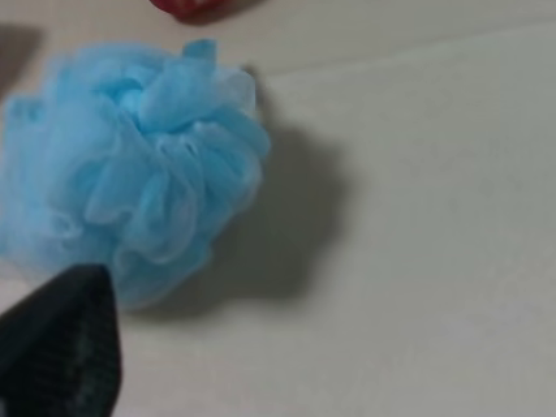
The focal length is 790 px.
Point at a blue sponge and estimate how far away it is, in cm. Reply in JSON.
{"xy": [125, 166], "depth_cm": 36.2}
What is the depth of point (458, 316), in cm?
40.8
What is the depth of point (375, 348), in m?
0.40
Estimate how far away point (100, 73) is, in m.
0.40
